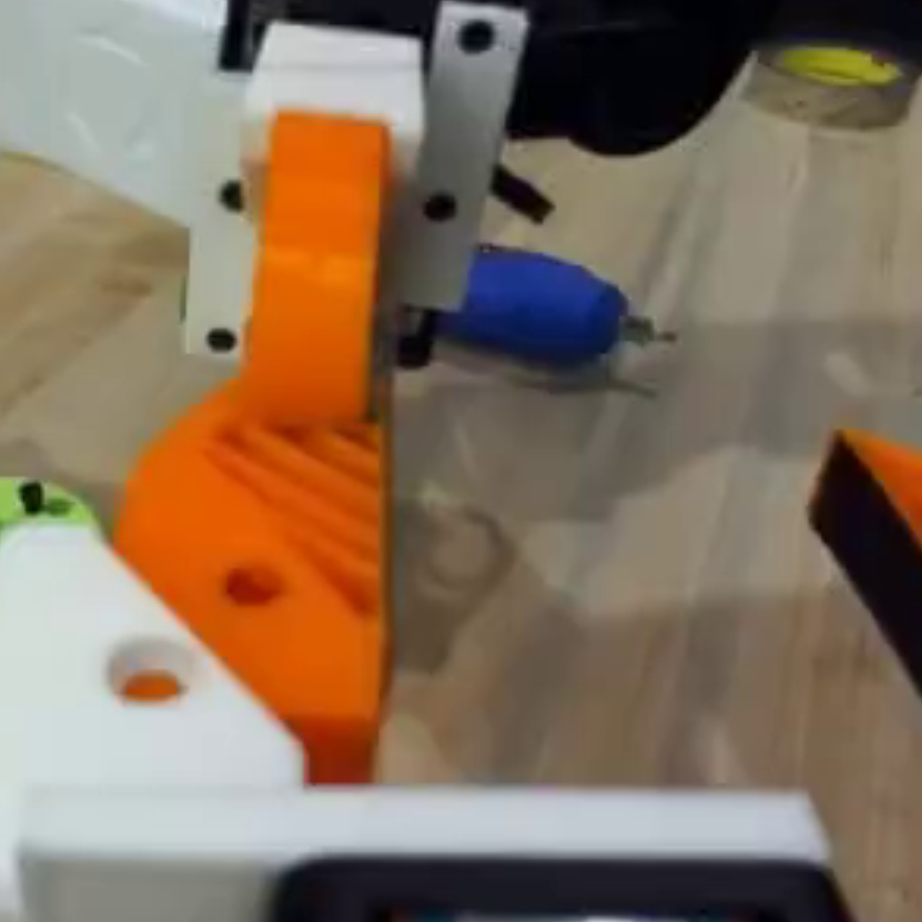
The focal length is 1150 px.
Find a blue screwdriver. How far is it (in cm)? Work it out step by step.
Pixel: (541, 304)
Endpoints: (543, 365), (570, 264)
Size in pixels = √((570 − 543)² + (365 − 264)²) = 105 px
Physical size ≈ 4.6 cm
Distance from the camera = focal length × physical size / size in pixels = 1150 × 4.6 / 105 = 50.4 cm
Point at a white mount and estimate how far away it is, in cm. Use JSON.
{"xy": [99, 699], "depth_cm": 12.7}
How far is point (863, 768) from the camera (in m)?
0.343
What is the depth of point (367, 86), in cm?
20.9
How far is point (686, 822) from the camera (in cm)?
10.2
